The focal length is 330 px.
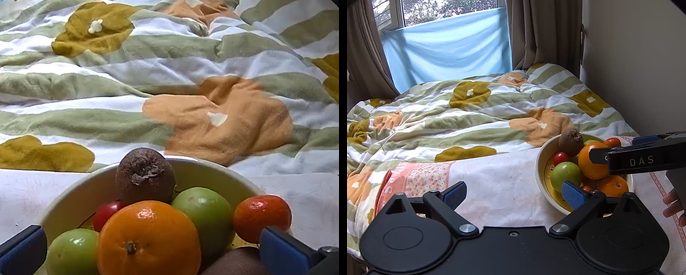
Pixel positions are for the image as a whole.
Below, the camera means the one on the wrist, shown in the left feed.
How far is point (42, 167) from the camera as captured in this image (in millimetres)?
578

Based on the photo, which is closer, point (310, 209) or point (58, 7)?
point (310, 209)

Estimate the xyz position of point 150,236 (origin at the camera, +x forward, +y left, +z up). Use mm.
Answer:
(169, 10, -52)

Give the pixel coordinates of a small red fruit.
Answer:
(108, 211)

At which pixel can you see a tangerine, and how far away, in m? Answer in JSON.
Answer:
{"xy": [262, 218], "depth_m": 0.204}

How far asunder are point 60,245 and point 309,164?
44.1 centimetres

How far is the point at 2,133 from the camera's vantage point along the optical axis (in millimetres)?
674

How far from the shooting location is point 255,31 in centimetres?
76.0

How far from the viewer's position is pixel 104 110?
0.645 meters

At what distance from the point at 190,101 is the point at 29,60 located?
0.488 meters

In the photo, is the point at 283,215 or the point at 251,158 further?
the point at 251,158

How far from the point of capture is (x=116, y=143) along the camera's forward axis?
595 millimetres

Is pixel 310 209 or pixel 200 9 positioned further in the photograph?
pixel 200 9

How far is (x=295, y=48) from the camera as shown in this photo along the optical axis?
0.818 metres

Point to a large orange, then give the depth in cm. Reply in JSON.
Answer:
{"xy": [148, 252], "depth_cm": 16.6}

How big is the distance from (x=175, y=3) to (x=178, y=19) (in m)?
0.207

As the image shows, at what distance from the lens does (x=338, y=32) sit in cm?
77.1

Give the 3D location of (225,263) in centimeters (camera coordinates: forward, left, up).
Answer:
(20.1, -3.7, -8.0)

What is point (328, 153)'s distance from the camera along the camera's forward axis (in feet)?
1.720

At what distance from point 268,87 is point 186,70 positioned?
0.585 ft

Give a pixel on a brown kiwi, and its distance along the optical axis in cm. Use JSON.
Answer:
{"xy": [145, 175], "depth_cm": 22.6}
